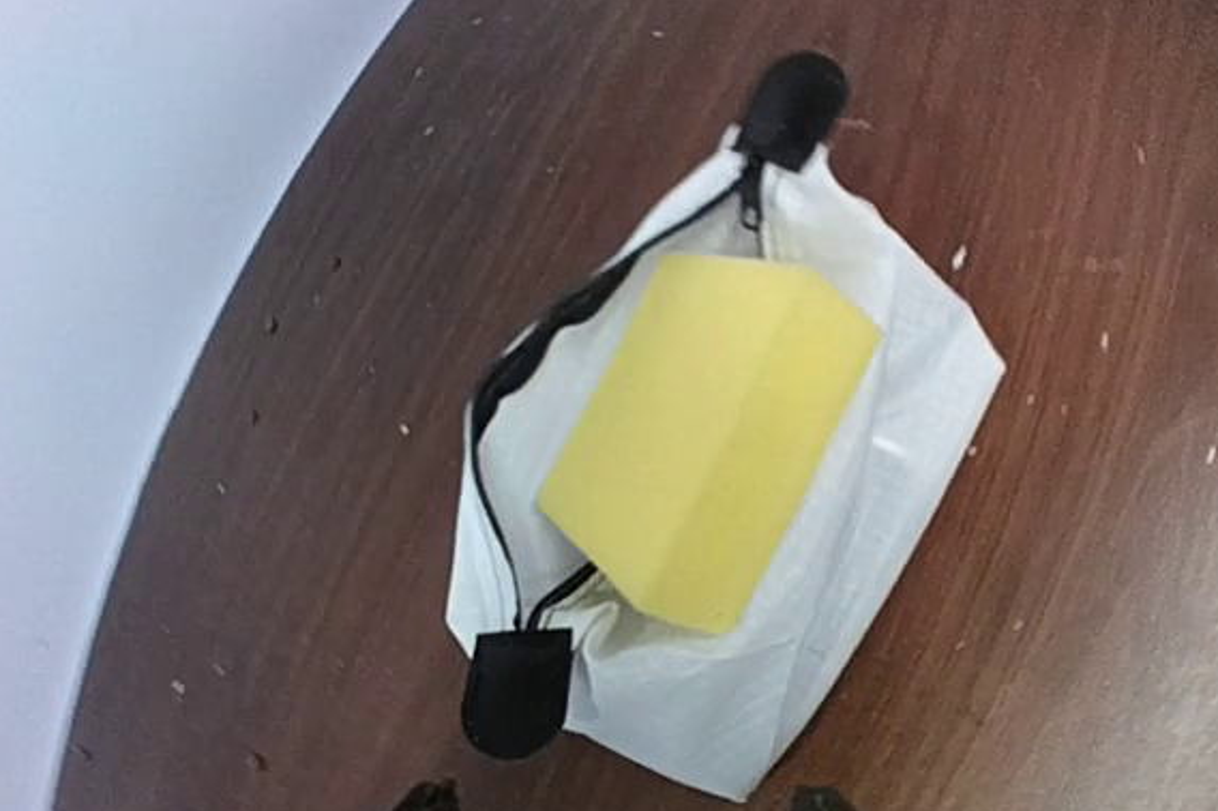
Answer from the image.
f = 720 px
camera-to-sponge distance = 6.7in
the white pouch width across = 5.2in
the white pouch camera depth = 7.3in
